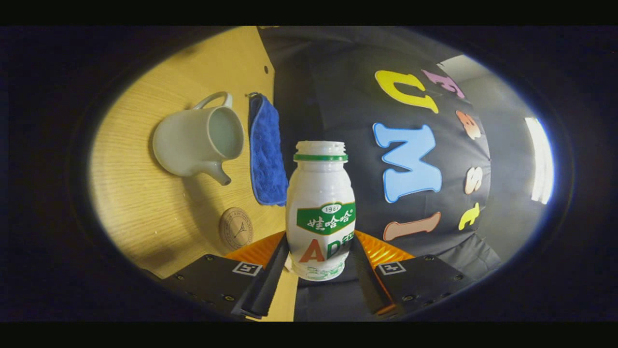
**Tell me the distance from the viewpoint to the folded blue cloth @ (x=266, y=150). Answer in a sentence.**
In this image, the depth of the folded blue cloth @ (x=266, y=150) is roughly 0.332 m.

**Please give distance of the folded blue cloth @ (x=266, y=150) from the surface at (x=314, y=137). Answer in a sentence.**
The segment joining the folded blue cloth @ (x=266, y=150) and the surface at (x=314, y=137) has a length of 0.212 m.

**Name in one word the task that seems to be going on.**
Grasping

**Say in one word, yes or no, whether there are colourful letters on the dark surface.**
Yes

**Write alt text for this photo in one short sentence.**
A gripper holds a white and green bottle near a spouted cup, a blue cloth item and colourful letters.

